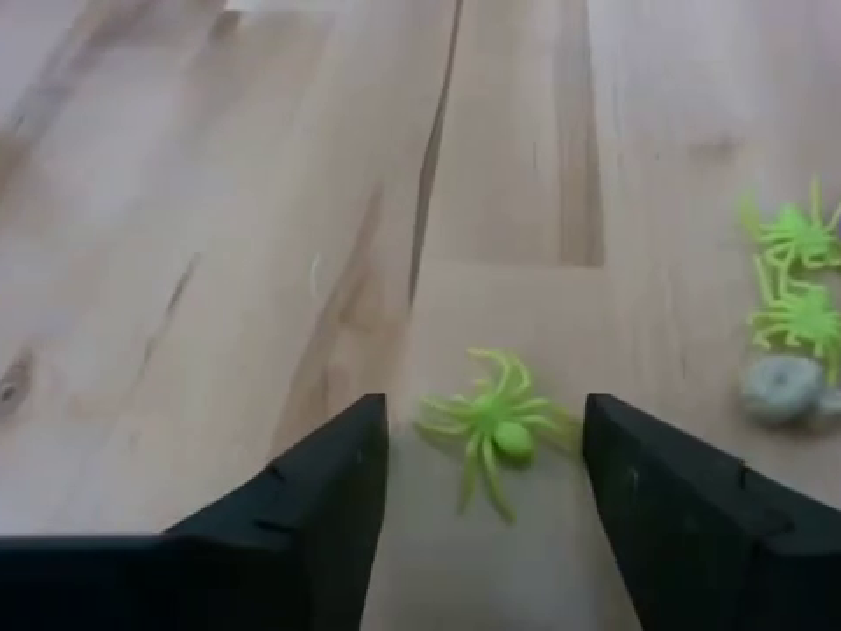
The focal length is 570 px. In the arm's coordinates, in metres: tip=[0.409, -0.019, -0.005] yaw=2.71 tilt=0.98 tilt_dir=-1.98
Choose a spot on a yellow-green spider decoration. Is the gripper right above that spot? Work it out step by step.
Yellow-green spider decoration: pixel (489, 426)
Where the gripper would land: (489, 424)
Offset right in the picture ≈ 0.000 m
Offset up in the picture ≈ 0.000 m
Picture right, in the arm's axes = (cos(yaw), sin(yaw)) = (cos(2.71), sin(2.71)) = (-0.908, 0.418)
Picture up, in the arm's axes = (-sin(yaw), cos(yaw)) = (-0.418, -0.908)
Move = offset right · picture right + offset up · picture up = 0.000 · (-0.908, 0.418) + 0.000 · (-0.418, -0.908) = (0.000, 0.000) m
Target = tip + move = (0.409, -0.019) + (0.000, 0.000) = (0.409, -0.019) m
Length of the move = √(0.000² + 0.000²) = 0.000 m
Lined up (within 0.02 m)? 0.000 < 0.02, so yes
